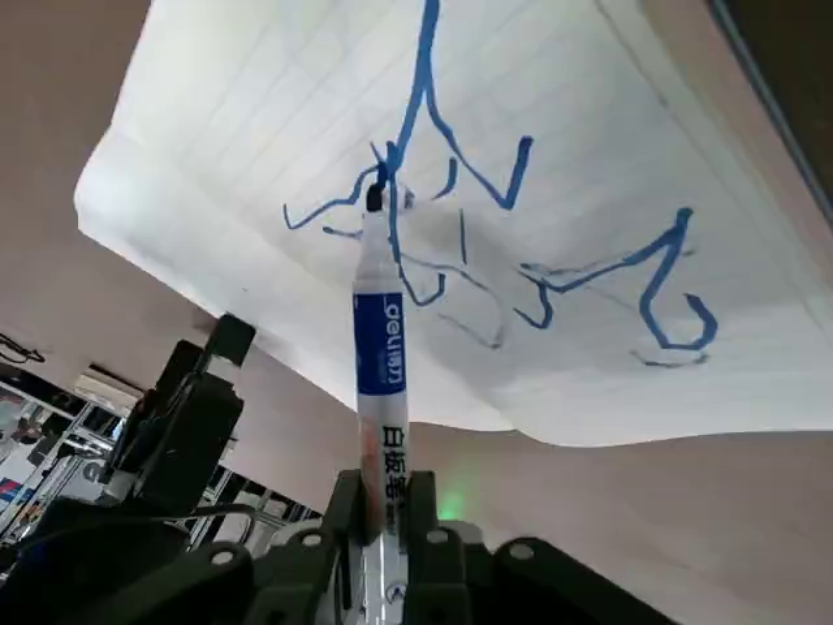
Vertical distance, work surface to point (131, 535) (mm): 124
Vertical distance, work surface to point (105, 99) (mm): 0
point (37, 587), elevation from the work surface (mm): 156
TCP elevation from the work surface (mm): 73
